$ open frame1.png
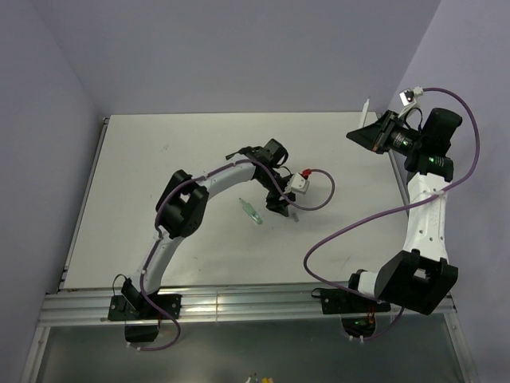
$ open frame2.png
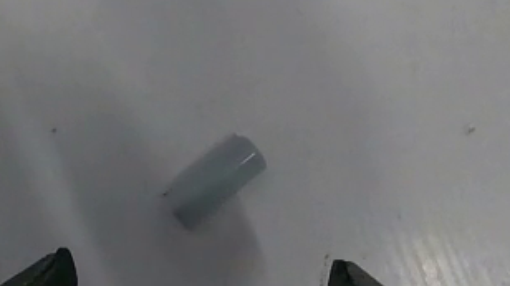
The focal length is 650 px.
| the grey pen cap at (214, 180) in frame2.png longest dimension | 3 cm |
